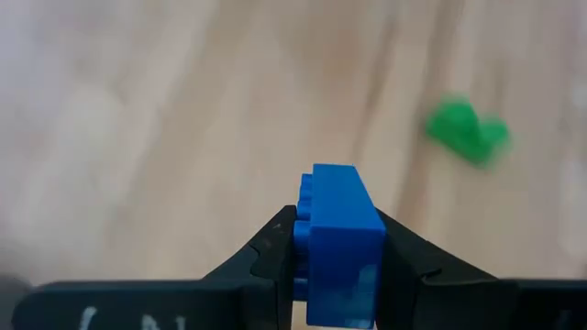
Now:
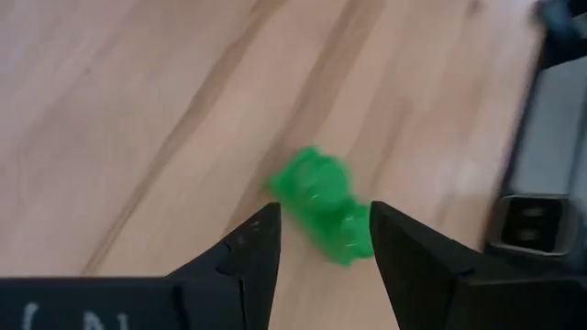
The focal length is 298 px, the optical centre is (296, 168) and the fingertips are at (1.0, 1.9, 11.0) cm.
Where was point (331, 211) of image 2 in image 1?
[467, 131]
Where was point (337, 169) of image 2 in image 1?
[466, 107]
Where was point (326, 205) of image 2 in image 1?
[460, 129]
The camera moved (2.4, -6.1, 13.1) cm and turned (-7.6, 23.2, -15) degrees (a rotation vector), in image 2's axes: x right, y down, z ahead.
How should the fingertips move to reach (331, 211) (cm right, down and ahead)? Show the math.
Match in image 1: (467, 131)
Lens distortion: small
Corrected for the turn = (467, 131) rotated by (7.6, -23.2, 15) degrees = (341, 124)
Disparity in y = 124 - 211 = -87 px
Pixels from centre = 124 - 168 = -44 px
Depth = (focal length * move down - pixels from centre * move ahead) / disparity = (298 * (-6.1) - (-44) * 13.1) / (-87) = (-1817.8 - (-576.4)) / (-87) = -1241.4 / (-87) = 14.3 cm
Right of the camera = (x - centre x) * depth / focal length = (331 - 296) * 14.3 / 298 = 1.7 cm
Down from the camera = (y - centre y) * depth / focal length = (211 - 168) * 14.3 / 298 = 2.1 cm
Offset = (right, down, depth) - fingertips = (1.7, 2.1, 14.3) - (1.0, 1.9, 11.0) = (0.7, 0.2, 3.3) cm
Between the fingers? no
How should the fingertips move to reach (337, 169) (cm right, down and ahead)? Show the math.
Match in image 1: (466, 107)
Lens distortion: small
Corrected for the turn = (466, 107) rotated by (7.6, -23.2, 15) degrees = (347, 103)
Disparity in y = 103 - 169 = -66 px
Pixels from centre = 103 - 168 = -65 px
Depth = (focal length * move down - pixels from centre * move ahead) / disparity = (298 * (-6.1) - (-65) * 13.1) / (-66) = (-1817.8 - (-851.5)) / (-66) = -966.3 / (-66) = 14.6 cm
Right of the camera = (x - centre x) * depth / focal length = (337 - 296) * 14.6 / 298 = 2.0 cm
Down from the camera = (y - centre y) * depth / focal length = (169 - 168) * 14.6 / 298 = 0.0 cm
Offset = (right, down, depth) - fingertips = (2.0, 0.0, 14.6) - (1.0, 1.9, 11.0) = (1.0, -1.9, 3.6) cm
Between the fingers? no
